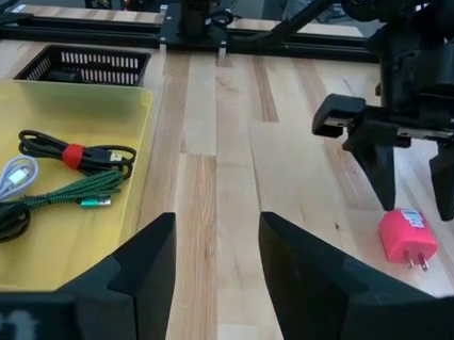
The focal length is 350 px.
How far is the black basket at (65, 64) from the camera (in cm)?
45.8
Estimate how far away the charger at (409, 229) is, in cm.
32.4
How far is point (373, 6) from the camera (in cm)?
34.9
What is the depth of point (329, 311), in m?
0.064
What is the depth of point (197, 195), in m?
0.368
